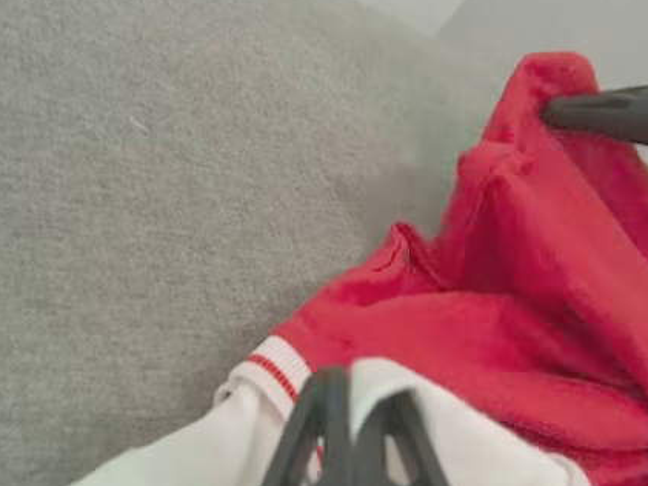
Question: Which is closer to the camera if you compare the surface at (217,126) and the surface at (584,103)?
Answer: surface at (217,126)

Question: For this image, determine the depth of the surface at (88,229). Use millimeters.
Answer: 186

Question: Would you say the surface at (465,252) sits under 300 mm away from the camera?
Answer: yes

